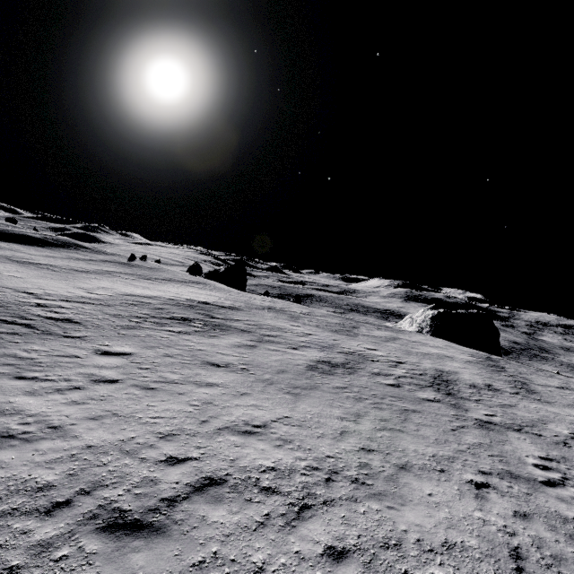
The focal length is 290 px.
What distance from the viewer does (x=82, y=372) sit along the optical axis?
35.6 feet

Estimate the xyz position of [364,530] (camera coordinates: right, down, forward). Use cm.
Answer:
(166, 521, 614)

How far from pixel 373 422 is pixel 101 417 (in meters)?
9.48

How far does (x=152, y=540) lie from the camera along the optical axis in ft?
16.6

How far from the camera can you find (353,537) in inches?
233

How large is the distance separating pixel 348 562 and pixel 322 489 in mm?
1812

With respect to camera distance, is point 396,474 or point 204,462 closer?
point 204,462

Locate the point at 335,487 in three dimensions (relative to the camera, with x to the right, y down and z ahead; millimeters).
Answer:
(1243, 5096, 7297)

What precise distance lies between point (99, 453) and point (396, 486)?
7.68 m

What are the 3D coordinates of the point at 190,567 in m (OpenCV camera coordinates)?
(-1.59, 4.62, 4.73)

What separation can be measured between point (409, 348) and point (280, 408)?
2156 cm

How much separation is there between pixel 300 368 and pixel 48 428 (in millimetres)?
11563

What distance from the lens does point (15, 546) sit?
4520 millimetres

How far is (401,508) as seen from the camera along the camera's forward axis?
702 cm

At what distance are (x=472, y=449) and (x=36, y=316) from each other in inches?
883

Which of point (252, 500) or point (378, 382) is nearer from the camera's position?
point (252, 500)

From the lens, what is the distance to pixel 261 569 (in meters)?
4.93

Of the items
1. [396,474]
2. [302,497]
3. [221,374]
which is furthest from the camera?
[221,374]

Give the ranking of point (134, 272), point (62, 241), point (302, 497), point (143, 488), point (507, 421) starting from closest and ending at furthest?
point (143, 488)
point (302, 497)
point (507, 421)
point (134, 272)
point (62, 241)

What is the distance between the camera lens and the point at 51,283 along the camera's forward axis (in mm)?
25828

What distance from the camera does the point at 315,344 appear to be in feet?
75.4

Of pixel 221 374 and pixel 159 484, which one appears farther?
pixel 221 374

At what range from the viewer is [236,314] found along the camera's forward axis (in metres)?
29.2
